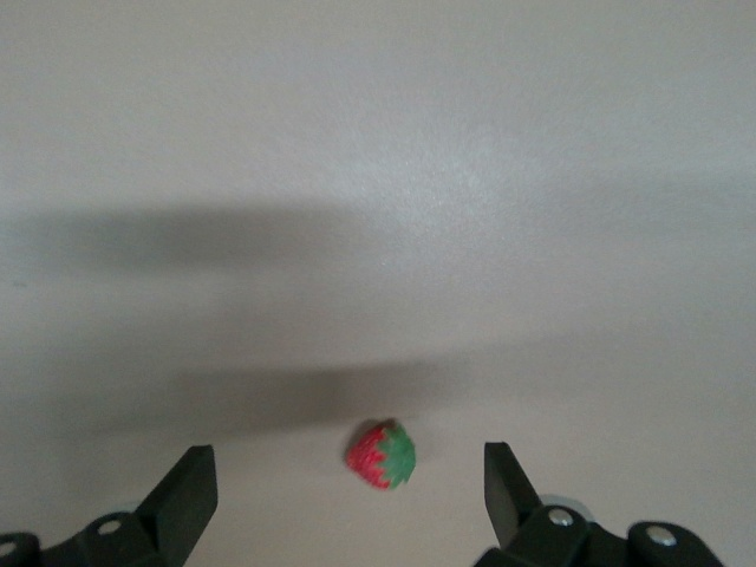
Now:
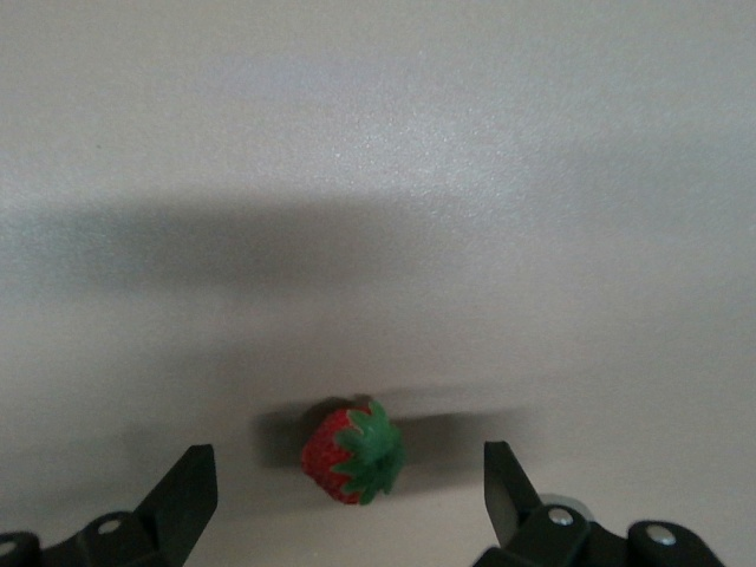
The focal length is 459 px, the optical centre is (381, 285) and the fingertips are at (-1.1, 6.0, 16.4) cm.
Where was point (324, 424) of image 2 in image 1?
[365, 440]
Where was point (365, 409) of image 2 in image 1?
[392, 428]
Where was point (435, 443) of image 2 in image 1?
[443, 440]
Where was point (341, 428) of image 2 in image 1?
[378, 441]
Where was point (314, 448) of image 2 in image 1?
[358, 453]
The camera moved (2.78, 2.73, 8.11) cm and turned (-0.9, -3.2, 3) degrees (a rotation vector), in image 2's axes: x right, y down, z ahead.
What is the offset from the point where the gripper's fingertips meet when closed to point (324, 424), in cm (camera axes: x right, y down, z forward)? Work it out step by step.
In image 1: (365, 440)
Lens distortion: small
With the camera's turn undone = (365, 440) rotated by (0.9, 3.2, -3) degrees = (399, 432)
Disparity in x = 399 - 324 = 75 px
Pixels from centre = 399 - 381 = 18 px
Depth = (focal length · move right - pixels from centre · move ahead) / disparity = (459 · 2.78 - 18 · 8.11) / 75 = (1276.02 - 145.98) / 75 = 1130.04 / 75 = 15.1 cm
Right of the camera = (x - centre x) · depth / focal length = (324 - 381) · 15.1 / 459 = -1.9 cm
Down from the camera = (y - centre y) · depth / focal length = (424 - 285) · 15.1 / 459 = 4.6 cm
From the fingertips = (right, down, depth) - fingertips = (-1.9, 4.6, 15.1) - (-1.1, 6.0, 16.4) = (-0.8, -1.4, -1.3) cm
Is that point where the fingertips would close? maybe
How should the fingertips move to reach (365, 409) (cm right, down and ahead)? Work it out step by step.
In image 1: (392, 428)
Lens distortion: small
With the camera's turn undone = (392, 428) rotated by (0.9, 3.2, -3) degrees = (425, 419)
Disparity in x = 425 - 365 = 60 px
Pixels from centre = 425 - 381 = 44 px
Depth = (focal length · move right - pixels from centre · move ahead) / disparity = (459 · 2.78 - 44 · 8.11) / 60 = (1276.02 - 356.84) / 60 = 919.18 / 60 = 15.3 cm
Right of the camera = (x - centre x) · depth / focal length = (365 - 381) · 15.3 / 459 = -0.5 cm
Down from the camera = (y - centre y) · depth / focal length = (409 - 285) · 15.3 / 459 = 4.1 cm
From the fingertips = (right, down, depth) - fingertips = (-0.5, 4.1, 15.3) - (-1.1, 6.0, 16.4) = (0.6, -1.9, -1.1) cm
Is that point where the fingertips would close? no
